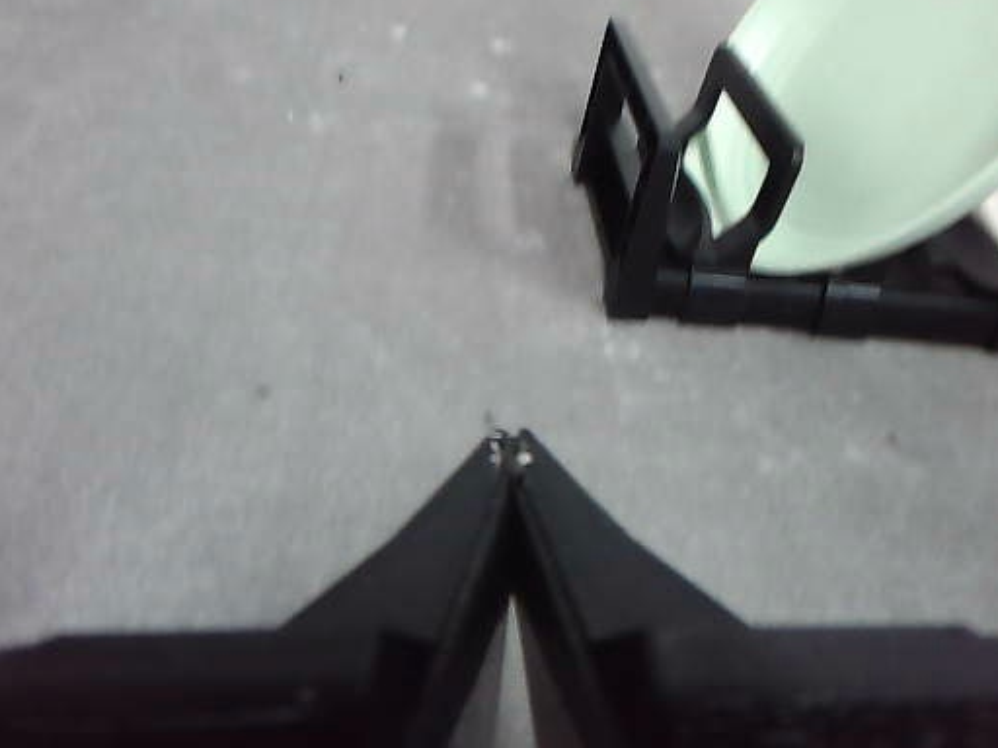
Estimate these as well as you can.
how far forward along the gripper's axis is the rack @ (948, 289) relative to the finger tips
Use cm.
Roughly 24.3 centimeters
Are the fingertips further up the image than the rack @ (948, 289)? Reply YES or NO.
NO
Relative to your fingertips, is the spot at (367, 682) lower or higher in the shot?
Lower
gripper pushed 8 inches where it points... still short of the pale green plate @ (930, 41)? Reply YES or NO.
YES
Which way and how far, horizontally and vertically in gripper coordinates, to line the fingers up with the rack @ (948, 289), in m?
Right 0.189 meters; down 0.066 meters
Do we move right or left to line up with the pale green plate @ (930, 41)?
Right
